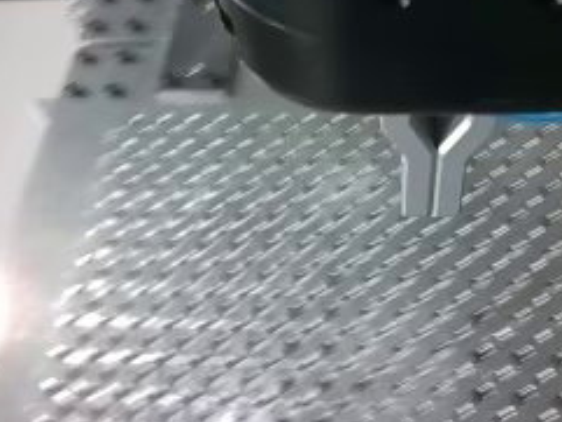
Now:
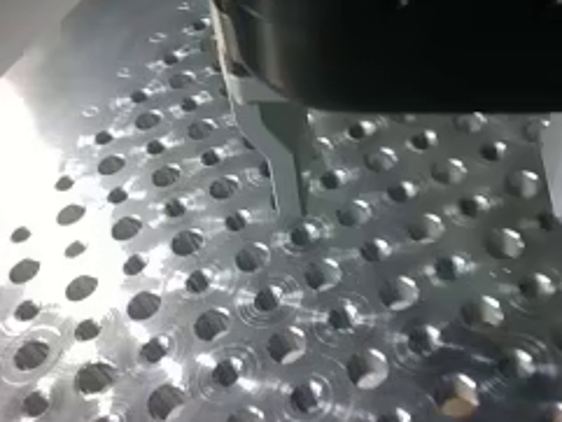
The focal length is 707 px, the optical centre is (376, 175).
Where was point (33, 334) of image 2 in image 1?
out of view
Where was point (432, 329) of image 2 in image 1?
out of view
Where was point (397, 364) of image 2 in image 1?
out of view
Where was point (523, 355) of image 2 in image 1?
out of view
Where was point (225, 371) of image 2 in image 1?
out of view
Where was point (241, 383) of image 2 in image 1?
out of view
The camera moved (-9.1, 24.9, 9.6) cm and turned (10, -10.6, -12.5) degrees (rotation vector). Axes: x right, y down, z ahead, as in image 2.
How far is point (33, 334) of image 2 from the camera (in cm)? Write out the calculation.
Match in image 1: out of view, so can't triangulate
Depth ≈ 17.6 cm
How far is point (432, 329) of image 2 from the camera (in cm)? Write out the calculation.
Match in image 1: out of view, so can't triangulate
Depth ≈ 15.8 cm
